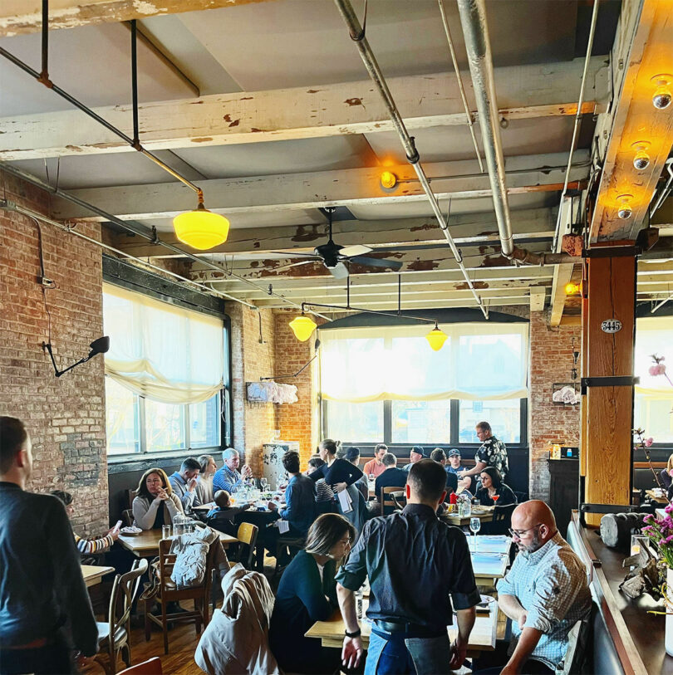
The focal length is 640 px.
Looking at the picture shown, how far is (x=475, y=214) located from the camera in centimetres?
654

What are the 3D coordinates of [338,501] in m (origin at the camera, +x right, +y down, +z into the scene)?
(0.02, 1.81, 7.06)

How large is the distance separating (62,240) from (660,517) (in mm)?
5399

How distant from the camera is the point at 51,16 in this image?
8.74 ft

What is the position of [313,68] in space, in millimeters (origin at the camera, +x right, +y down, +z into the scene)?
(-133, -1566, 3723)

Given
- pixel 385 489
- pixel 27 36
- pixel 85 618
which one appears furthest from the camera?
pixel 385 489

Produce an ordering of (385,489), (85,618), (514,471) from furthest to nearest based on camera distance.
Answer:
(514,471) → (385,489) → (85,618)

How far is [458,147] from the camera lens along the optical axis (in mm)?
4910

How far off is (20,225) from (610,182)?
182 inches

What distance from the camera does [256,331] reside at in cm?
1159

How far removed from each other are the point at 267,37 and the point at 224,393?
25.4 ft

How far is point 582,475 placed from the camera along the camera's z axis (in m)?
4.90

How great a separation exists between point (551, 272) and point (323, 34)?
589 centimetres

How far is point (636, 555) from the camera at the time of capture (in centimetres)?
306

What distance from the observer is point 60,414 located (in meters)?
5.73

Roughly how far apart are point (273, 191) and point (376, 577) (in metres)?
3.55

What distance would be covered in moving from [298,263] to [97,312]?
87.8 inches

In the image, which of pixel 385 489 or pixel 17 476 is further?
pixel 385 489

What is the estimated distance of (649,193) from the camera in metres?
3.71

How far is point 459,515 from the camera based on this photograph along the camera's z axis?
6.65 meters

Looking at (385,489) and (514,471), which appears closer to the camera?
(385,489)

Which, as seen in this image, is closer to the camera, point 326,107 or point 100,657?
point 326,107

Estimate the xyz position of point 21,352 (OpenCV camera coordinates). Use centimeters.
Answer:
(-262, 12, 531)
